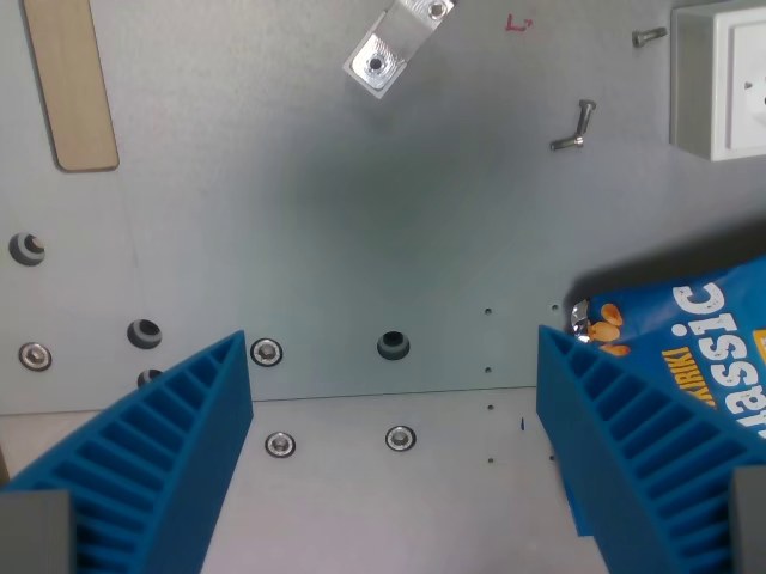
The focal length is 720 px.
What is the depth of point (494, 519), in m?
0.40
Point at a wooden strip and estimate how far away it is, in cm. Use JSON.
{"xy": [72, 84], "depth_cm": 30.6}
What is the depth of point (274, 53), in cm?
30.2
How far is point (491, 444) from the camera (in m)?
0.38
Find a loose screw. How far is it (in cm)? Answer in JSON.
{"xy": [581, 124], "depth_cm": 31.6}
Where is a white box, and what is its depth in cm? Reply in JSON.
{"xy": [724, 79], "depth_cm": 27.6}
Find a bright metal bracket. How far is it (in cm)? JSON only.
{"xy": [389, 48], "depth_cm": 29.9}
